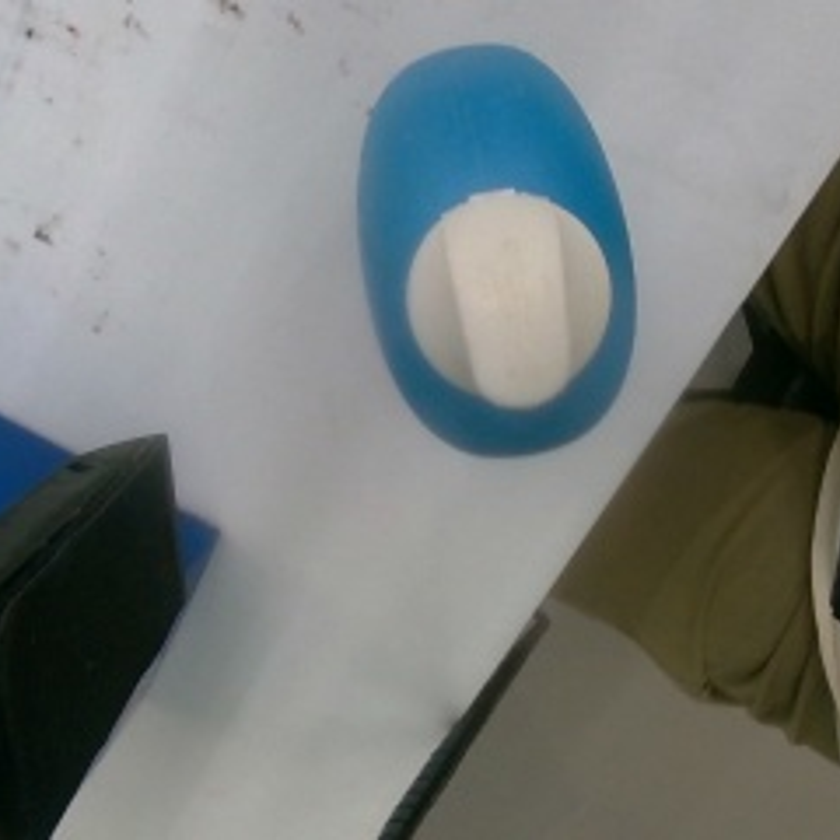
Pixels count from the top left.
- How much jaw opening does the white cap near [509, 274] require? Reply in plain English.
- Approximately 3.2 cm.
